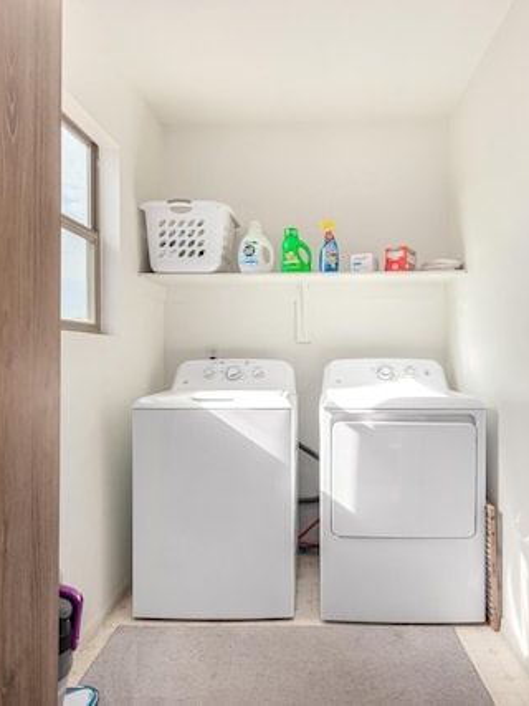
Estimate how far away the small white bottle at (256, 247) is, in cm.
276.0
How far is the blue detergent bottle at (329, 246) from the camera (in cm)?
276.0
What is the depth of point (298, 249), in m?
2.783
